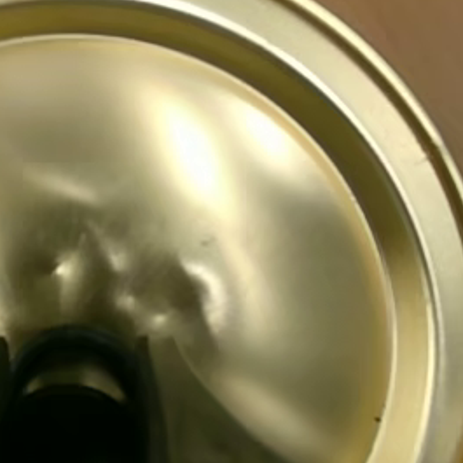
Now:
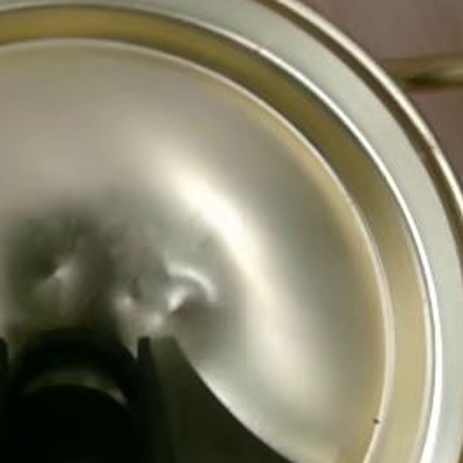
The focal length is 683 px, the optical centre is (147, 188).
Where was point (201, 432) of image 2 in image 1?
on the gripper
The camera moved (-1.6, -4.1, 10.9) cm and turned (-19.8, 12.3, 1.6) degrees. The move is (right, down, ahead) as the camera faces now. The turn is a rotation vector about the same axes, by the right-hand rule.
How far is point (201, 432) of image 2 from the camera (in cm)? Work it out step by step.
In image 1: it moves with the camera, so can't triangulate
Depth ≈ 8.3 cm
